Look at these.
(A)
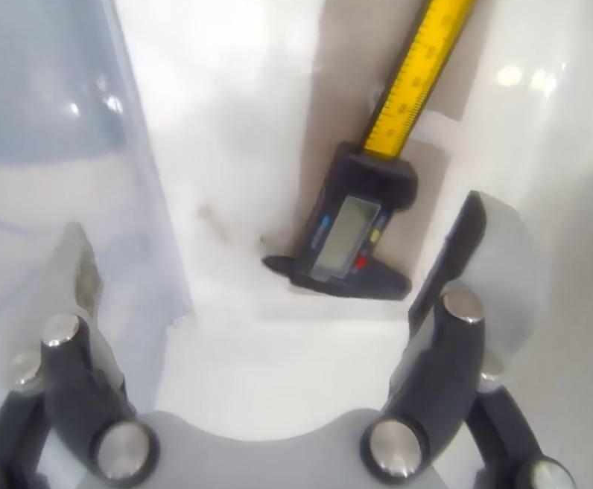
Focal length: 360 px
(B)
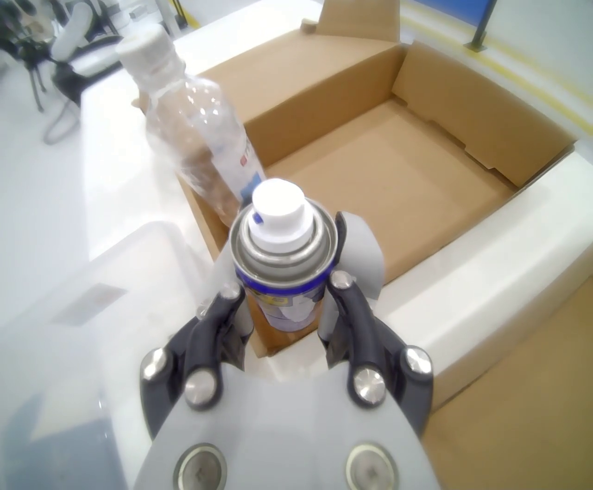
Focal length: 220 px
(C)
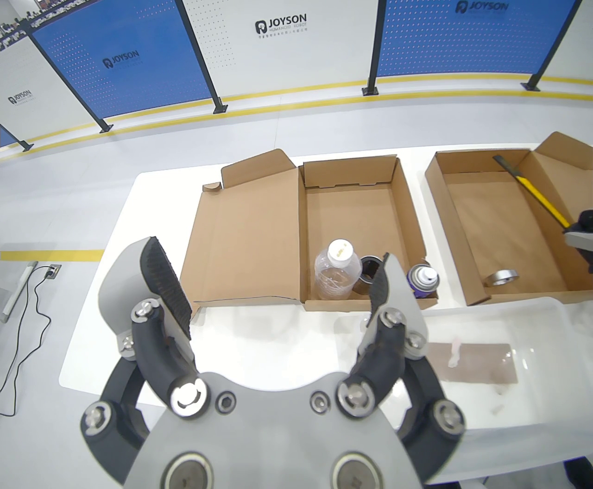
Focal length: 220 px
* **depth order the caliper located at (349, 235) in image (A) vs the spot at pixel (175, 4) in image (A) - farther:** The caliper located at (349, 235) in image (A).
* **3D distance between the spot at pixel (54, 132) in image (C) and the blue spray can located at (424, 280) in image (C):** 409.5 cm.
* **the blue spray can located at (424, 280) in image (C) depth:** 31.4 cm.
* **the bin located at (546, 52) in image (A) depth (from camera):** 12.1 cm.
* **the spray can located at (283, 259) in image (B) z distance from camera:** 7.3 cm.
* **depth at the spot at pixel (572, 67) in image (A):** 12.4 cm.
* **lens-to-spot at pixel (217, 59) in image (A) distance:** 12.4 cm.
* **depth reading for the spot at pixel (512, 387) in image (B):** 15.9 cm.
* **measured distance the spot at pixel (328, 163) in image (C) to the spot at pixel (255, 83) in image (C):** 214.5 cm.
